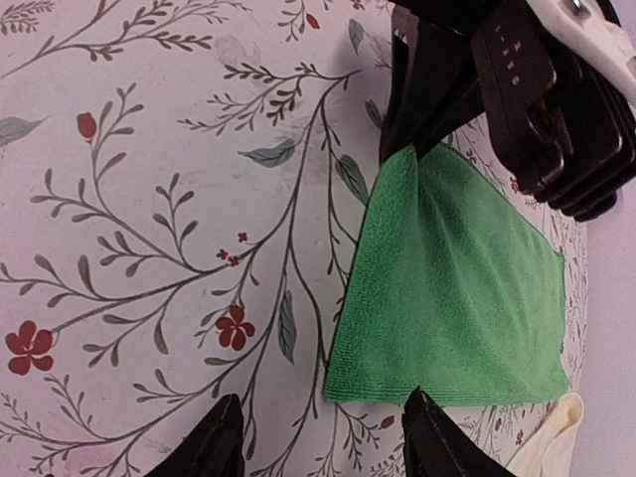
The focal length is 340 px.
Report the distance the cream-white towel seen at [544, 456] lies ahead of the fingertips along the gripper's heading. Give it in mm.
70 mm ahead.

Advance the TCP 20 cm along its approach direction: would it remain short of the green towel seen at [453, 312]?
No.

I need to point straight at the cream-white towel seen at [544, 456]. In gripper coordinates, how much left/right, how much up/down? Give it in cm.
Go 24.6 cm to the right and 24.3 cm down.

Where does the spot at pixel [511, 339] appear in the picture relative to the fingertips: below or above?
The spot at pixel [511, 339] appears above the fingertips in the picture.

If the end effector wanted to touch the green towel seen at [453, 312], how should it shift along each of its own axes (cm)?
In the end effector's own frame, reaching the green towel seen at [453, 312] takes a move of 7.4 cm to the right, 2.7 cm down and 7.9 cm forward.

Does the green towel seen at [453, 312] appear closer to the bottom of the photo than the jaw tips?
No.

